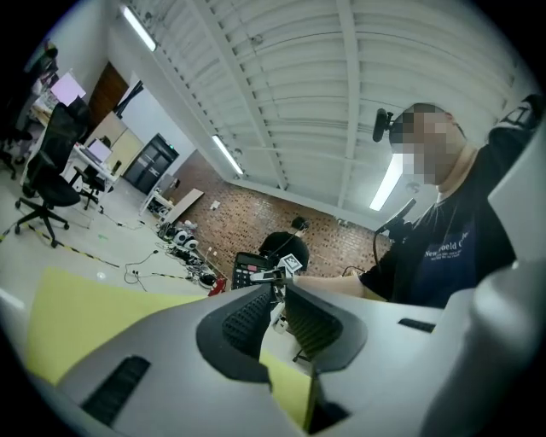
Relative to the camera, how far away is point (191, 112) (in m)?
2.17

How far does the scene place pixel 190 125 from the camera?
7.787 feet

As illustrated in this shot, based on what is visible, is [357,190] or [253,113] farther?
[357,190]

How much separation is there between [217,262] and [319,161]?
3208 millimetres

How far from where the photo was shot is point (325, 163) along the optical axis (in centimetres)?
212.0

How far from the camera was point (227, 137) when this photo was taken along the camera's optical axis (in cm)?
274.2

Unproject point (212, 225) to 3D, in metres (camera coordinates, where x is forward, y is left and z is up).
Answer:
(3.557, 1.860, -0.169)

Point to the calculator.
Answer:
(251, 270)

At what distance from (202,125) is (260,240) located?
3044mm

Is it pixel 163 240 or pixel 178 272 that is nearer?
pixel 178 272

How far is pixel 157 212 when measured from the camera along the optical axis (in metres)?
4.13

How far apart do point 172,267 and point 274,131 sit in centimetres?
292.3

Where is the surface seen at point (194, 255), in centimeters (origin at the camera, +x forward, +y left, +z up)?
(282.5, 203.8, -88.5)

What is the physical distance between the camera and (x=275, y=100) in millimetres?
1468

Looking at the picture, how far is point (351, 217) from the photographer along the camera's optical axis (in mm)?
2507

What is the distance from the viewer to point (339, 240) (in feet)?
7.89

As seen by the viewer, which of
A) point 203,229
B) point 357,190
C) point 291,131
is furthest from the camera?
point 203,229

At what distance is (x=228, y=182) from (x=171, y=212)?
2.25 m
